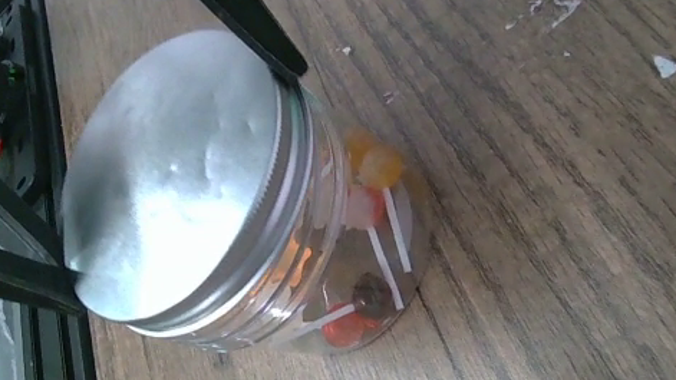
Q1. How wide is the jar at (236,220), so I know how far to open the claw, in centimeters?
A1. 7.0 centimeters.

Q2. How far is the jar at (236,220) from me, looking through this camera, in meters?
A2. 0.125 meters.

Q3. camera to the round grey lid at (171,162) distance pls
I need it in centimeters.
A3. 14.4 centimeters.

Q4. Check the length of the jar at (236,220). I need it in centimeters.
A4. 11.2 centimeters.

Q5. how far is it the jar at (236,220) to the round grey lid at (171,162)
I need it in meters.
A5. 0.032 meters.

